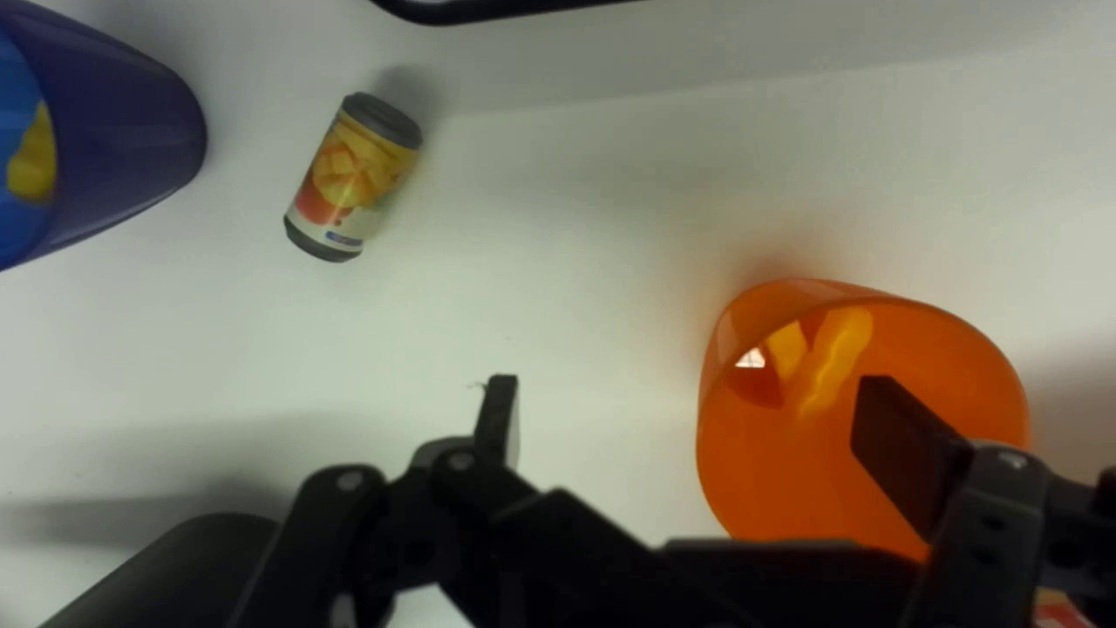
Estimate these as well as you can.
Edge to edge, how wide is the small can?
Approximately 0.026 meters.
The small can, length end to end?
Approximately 0.055 meters.
